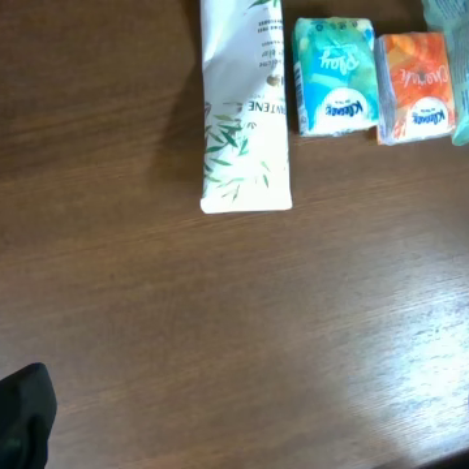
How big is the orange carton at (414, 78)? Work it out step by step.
True span ≈ 7.5 cm
Edges: (413, 33), (417, 139)
Apparent span = √((417 − 413)² + (139 − 33)²) = 106 px
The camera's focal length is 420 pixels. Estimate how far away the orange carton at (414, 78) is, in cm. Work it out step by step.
Depth = focal length × true span / apparent span = 420 × 7.5 / 106 = 29.7 cm
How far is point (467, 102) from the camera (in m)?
0.306
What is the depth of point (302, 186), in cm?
31.7
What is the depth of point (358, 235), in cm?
33.1
